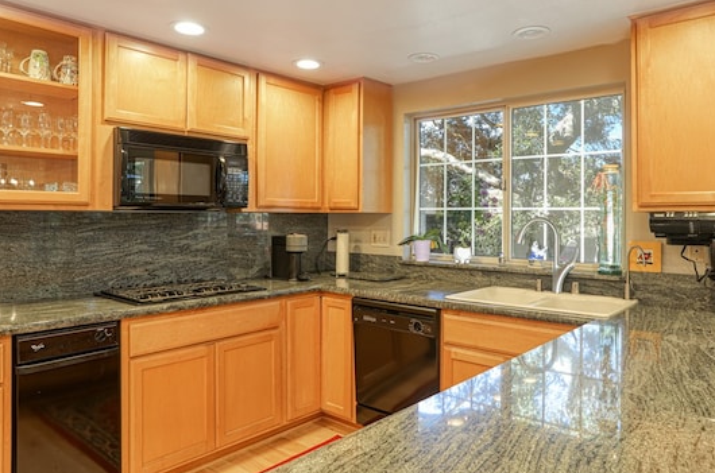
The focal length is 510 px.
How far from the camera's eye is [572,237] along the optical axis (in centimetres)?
288

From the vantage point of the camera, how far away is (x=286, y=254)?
3.42 meters

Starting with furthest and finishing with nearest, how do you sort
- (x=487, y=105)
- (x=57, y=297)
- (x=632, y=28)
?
(x=487, y=105) → (x=57, y=297) → (x=632, y=28)

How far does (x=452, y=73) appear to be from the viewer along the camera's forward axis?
10.7 feet

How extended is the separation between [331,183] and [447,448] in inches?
110

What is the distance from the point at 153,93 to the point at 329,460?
2.38m

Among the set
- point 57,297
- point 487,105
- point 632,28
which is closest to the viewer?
point 632,28

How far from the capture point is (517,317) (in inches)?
91.1

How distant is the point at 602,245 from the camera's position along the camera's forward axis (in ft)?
8.90

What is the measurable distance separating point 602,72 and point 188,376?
2.67 meters

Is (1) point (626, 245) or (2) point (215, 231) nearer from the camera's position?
(1) point (626, 245)

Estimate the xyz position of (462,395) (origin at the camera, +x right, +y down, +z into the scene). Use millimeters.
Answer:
(245, 371, 1186)

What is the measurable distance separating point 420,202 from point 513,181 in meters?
0.75

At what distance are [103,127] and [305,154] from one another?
4.26 ft

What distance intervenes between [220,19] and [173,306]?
1.37 meters

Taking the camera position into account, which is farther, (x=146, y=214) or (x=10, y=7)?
(x=146, y=214)

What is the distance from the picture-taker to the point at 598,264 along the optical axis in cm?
274

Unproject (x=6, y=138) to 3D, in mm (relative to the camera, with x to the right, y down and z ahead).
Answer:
(-1593, -450, 2382)

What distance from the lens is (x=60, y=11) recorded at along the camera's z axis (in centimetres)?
234

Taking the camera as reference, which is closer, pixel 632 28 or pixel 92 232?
pixel 632 28

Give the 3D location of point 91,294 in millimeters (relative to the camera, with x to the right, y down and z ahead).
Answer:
(-1403, 303, 2775)

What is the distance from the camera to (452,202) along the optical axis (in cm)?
348

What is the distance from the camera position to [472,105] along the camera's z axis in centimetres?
329
